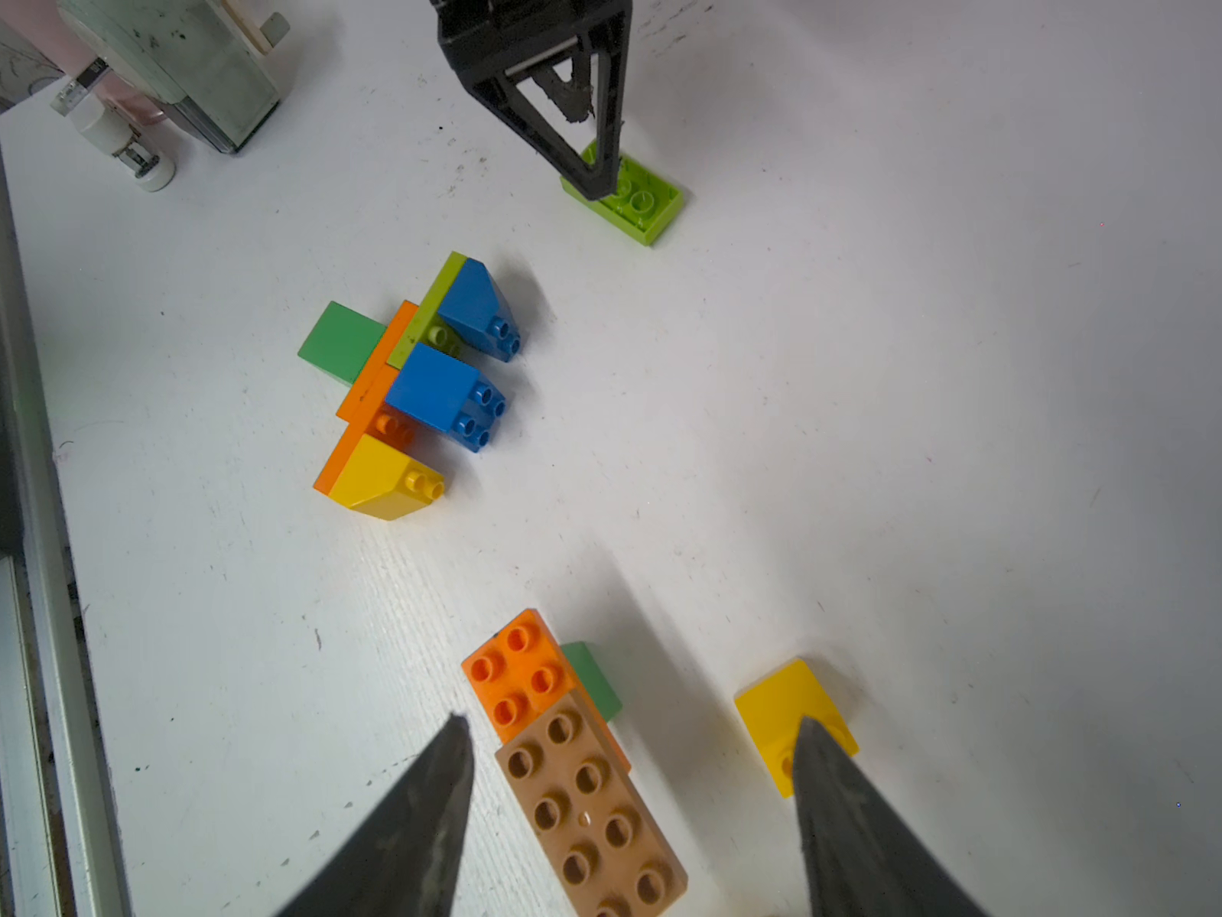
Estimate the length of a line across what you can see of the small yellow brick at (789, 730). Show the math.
Real size ≈ 3.2 cm
Edges: (758, 750), (834, 702)
Size in pixels = √((834 − 758)² + (750 − 702)²) = 90 px
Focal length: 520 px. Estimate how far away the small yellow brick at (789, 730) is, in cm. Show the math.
Depth = focal length × real size ÷ size in pixels = 520 × 3.2 ÷ 90 = 18.5 cm
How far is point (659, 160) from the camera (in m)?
0.30
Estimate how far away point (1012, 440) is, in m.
0.23
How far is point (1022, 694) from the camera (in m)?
0.20
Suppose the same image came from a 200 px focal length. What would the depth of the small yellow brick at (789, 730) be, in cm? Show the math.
Depth = focal length × real size ÷ size in pixels = 200 × 3.2 ÷ 90 = 7.1 cm
